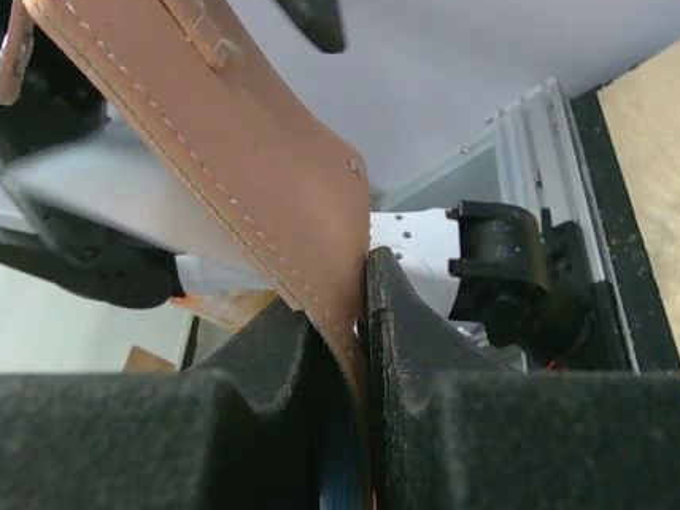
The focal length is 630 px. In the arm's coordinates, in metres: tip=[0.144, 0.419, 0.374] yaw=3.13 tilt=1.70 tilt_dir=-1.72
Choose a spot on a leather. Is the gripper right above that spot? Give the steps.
Leather: pixel (140, 15)
Spot straight below the gripper: below the picture
Gap right in the picture: about 0.024 m
Gap up in the picture: about -0.009 m (as if seen from straight overhead; perspective puts the point's pixel above the landing spot)
Picture right, in the arm's axes = (cos(yaw), sin(yaw)) = (cos(3.13), sin(3.13)) = (-1.000, 0.012)
Picture up, in the arm's axes = (-sin(yaw), cos(yaw)) = (-0.012, -1.000)
Move = gap right * picture right + gap up * picture up = 0.024 * (-1.000, 0.012) + (-0.009) * (-0.012, -1.000) = (-0.024, 0.009) m
New position = tip + move = (0.144, 0.419) + (-0.024, 0.009) = (0.120, 0.428) m
Length of the move = sqrt((-0.024)^2 + 0.009^2) = 0.026 m
Lined up (within 0.02 m)? 0.026 >= 0.02, so no
